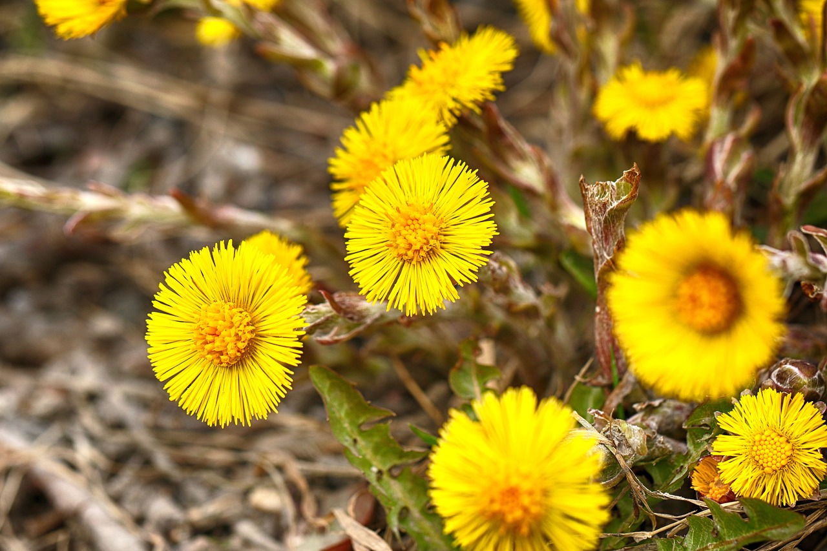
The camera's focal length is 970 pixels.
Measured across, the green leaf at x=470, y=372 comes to nine millimetres.
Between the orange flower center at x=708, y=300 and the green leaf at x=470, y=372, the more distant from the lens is the green leaf.
